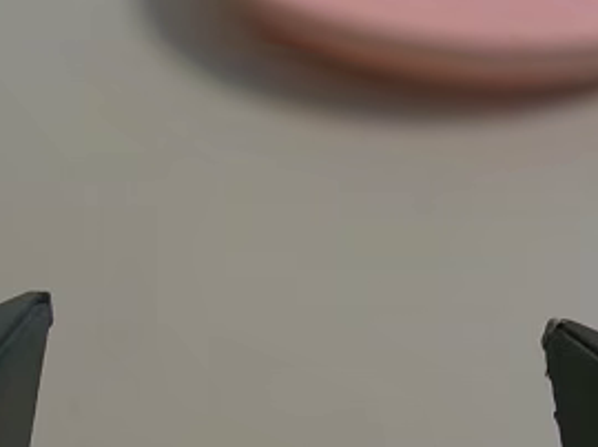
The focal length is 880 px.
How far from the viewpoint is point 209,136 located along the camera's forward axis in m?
0.253

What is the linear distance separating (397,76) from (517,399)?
116 millimetres

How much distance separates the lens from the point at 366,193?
23.2 centimetres

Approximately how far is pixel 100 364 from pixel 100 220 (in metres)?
0.046

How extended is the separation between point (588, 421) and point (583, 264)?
0.110 metres

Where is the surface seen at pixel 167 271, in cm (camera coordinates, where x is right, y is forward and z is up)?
(-3.3, 21.8, -1.2)

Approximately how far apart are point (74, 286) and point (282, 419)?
0.065 meters

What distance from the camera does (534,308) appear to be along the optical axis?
0.681ft

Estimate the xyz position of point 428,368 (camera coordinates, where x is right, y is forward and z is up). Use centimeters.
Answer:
(2.8, 19.3, -3.2)

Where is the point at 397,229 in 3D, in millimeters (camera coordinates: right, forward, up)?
(24, 223, -2)

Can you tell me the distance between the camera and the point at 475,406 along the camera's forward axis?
0.611ft

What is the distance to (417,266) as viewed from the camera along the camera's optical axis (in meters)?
0.214

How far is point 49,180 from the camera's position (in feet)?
0.789

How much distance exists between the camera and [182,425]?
0.184 meters

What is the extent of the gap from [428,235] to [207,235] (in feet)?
0.184

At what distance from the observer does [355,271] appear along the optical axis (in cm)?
21.2

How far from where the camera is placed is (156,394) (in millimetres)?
190

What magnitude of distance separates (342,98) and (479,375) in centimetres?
10.3
